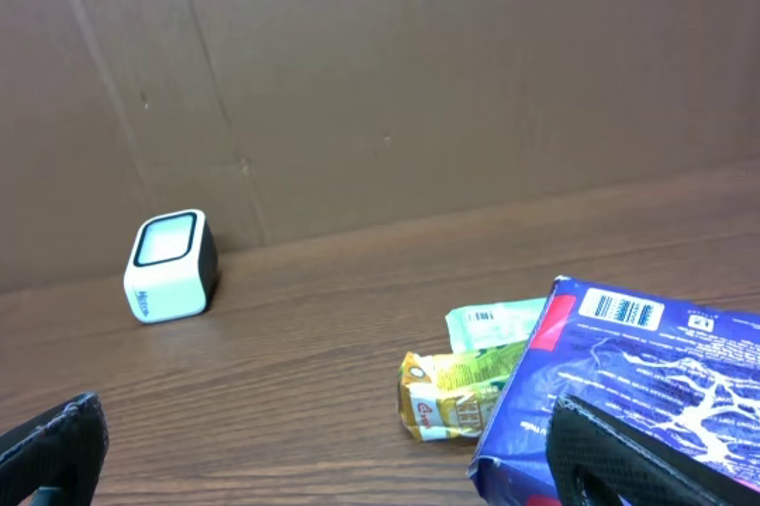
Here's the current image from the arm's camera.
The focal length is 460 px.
Which way should the end effector shift to line up with the white barcode at column 619, row 308, left or right?
Right
The white barcode at column 619, row 308 — depth?
218 mm
